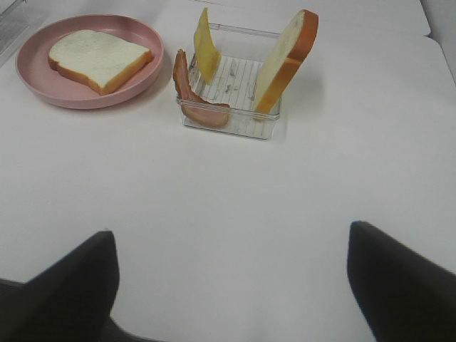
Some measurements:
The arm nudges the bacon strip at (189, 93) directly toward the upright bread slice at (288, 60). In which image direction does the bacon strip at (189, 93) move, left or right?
right
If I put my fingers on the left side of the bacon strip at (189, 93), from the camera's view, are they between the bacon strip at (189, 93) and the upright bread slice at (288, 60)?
no
